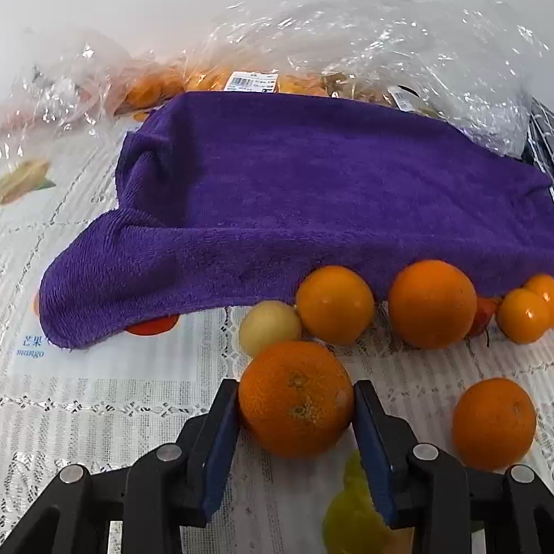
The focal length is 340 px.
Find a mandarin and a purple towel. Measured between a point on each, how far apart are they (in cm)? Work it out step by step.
Mandarin: pixel (293, 391), depth ≈ 10.1 cm
Purple towel: pixel (242, 192), depth ≈ 20.7 cm
Offset in the image plane ≈ 10.5 cm
Depth offset = 20.7 - 10.1 = 10.6 cm
Straight-line distance = √(offset in the image plane² + depth offset²) = √(10.5² + 10.6²) = 14.9 cm
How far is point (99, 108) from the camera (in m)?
0.241
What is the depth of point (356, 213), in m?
0.209
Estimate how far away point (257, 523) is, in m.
0.098
